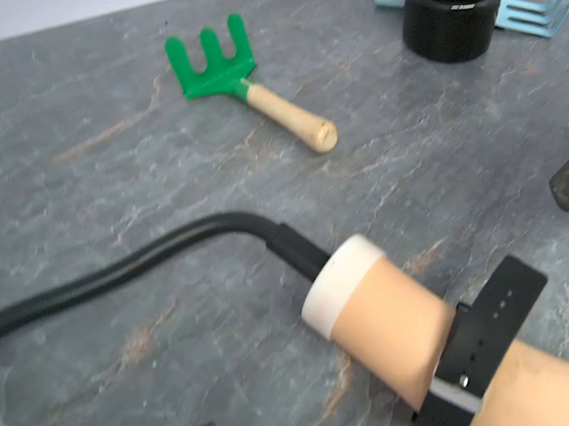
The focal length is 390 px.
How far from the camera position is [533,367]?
145mm

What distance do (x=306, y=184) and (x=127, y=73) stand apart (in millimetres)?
212

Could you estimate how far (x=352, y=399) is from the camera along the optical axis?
0.19 metres

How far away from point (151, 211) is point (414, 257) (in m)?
0.18

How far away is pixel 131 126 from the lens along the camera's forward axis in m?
0.35

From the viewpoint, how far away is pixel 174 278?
0.26m

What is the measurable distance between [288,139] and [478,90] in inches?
6.95

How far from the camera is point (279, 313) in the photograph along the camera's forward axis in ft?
0.76

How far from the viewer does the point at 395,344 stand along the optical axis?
6.32 inches

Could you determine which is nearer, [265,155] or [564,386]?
[564,386]

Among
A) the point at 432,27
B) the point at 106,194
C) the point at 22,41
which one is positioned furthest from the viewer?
the point at 22,41

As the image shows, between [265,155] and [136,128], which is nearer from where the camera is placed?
[265,155]

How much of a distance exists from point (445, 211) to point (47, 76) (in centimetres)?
36.6

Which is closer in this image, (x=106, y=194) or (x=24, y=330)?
(x=24, y=330)

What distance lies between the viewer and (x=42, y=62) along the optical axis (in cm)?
42.7

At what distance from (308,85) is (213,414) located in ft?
0.85

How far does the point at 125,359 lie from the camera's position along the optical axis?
0.23m

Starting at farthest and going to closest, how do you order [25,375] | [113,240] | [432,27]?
[432,27] > [113,240] > [25,375]

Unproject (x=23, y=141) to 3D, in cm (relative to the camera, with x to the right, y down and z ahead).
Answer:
(-18.8, -5.0, 35.8)

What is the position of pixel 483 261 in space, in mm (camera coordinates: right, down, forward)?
(127, 29, 223)

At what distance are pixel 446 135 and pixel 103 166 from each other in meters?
0.26

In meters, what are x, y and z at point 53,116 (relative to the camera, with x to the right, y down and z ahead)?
(-0.176, -0.072, 0.375)

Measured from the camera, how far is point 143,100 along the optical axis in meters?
0.37
